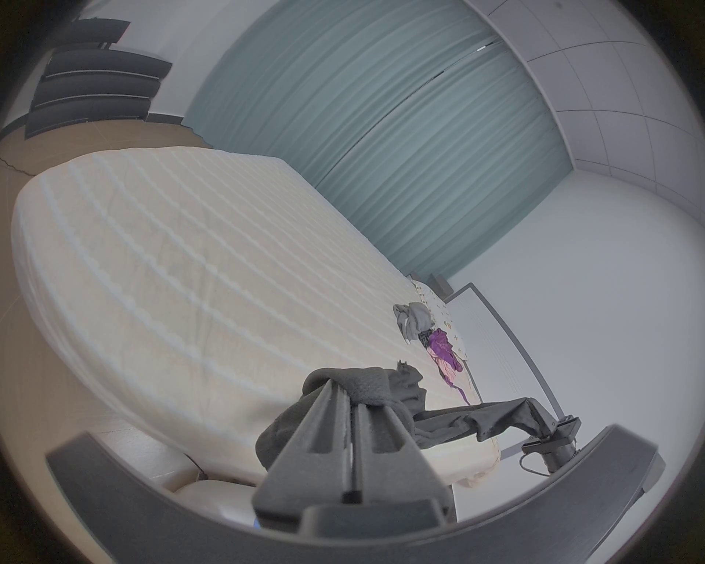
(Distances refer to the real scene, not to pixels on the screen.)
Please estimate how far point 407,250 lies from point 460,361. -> 4 ft
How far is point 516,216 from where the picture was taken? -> 5 ft
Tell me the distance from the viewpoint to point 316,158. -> 5 ft
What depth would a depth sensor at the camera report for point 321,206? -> 4 ft
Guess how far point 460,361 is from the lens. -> 4 ft
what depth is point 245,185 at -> 2 ft
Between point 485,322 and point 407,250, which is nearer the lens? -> Point 485,322
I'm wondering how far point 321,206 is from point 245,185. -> 2 ft
